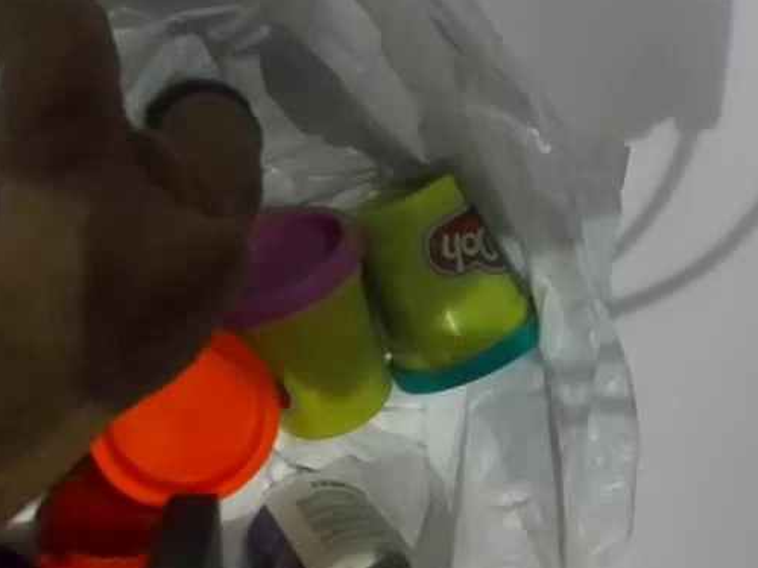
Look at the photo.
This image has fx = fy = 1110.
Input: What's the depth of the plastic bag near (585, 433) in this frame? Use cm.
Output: about 32.1 cm
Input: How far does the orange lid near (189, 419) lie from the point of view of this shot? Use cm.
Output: about 29.1 cm
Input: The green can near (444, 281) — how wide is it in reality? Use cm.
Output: about 4.1 cm
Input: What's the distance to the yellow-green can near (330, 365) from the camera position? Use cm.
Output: about 31.2 cm
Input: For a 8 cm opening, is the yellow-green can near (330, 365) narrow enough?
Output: yep
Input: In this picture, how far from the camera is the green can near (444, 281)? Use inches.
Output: about 12.3 in
